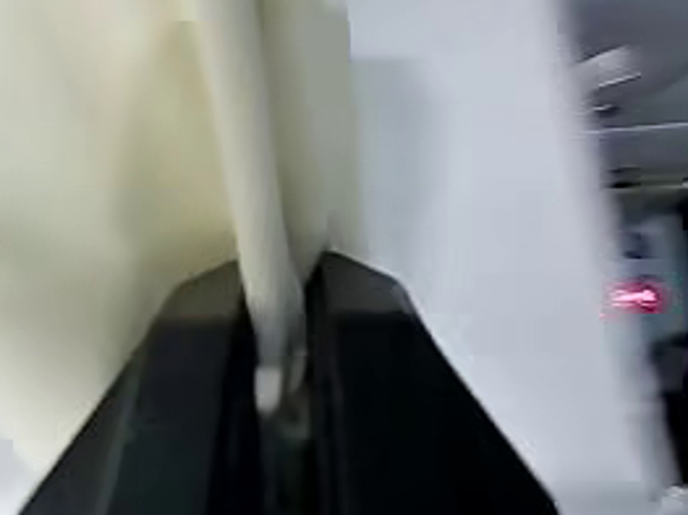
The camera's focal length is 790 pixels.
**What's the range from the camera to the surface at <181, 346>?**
71 mm

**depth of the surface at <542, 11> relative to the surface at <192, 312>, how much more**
99 mm

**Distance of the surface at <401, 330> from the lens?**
71 mm

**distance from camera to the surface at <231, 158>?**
79 mm

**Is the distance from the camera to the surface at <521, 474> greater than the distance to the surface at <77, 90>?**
no

